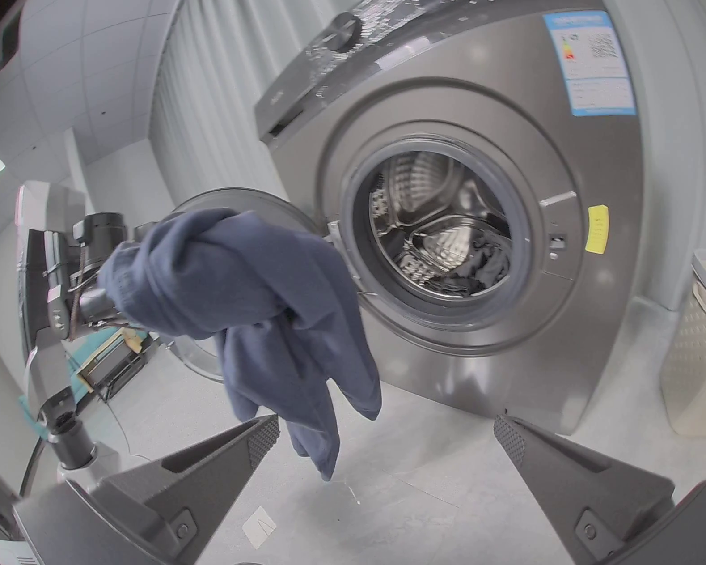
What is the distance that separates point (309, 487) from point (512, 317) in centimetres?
63.9

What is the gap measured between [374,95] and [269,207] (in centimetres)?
25.9

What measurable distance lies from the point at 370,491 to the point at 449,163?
32.02 inches

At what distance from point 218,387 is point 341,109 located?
1.326m

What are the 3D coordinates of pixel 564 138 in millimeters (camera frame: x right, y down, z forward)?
(203, -150, 152)

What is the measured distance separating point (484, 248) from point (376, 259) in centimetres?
24.9

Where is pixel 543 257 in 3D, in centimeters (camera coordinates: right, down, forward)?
(23.3, -3.5, 23.1)

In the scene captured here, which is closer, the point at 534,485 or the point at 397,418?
the point at 534,485

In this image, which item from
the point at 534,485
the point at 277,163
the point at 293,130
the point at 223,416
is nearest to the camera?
the point at 534,485

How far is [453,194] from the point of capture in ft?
1.761

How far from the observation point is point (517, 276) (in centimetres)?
26.5

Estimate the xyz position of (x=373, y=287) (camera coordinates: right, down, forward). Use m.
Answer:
(0.043, 0.011, 0.486)

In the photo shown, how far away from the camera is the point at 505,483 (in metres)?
0.310

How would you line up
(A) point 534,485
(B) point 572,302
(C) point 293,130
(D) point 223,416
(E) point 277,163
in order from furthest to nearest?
1. (D) point 223,416
2. (E) point 277,163
3. (C) point 293,130
4. (B) point 572,302
5. (A) point 534,485

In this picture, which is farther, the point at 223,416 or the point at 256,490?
the point at 223,416

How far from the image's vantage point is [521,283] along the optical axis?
26.6cm

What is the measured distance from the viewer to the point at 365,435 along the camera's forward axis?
574mm

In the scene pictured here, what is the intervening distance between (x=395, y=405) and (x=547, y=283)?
550mm

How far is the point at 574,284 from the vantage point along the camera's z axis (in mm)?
210

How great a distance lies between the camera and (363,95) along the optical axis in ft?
0.894

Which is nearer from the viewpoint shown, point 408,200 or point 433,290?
point 433,290

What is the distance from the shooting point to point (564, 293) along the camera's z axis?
22.5 centimetres

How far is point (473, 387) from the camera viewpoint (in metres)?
0.433
